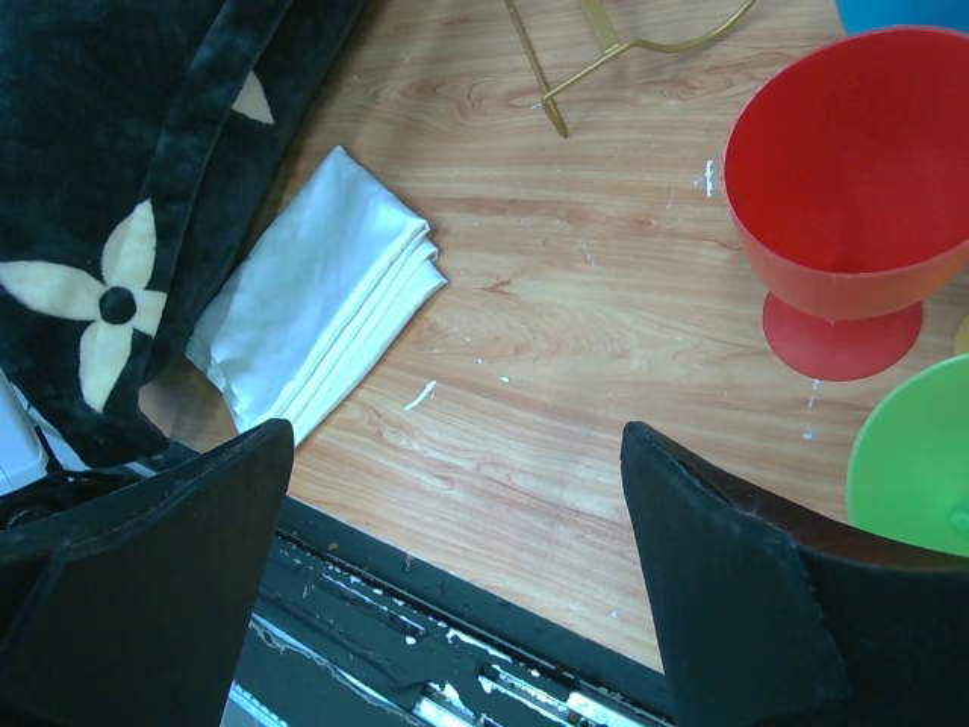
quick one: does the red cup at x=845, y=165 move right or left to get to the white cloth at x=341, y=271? Left.
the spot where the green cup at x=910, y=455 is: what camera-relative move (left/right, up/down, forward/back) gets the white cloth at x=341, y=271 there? Right by 260 mm, then down by 106 mm, then back by 305 mm.
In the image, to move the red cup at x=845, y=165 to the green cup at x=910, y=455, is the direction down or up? Down.
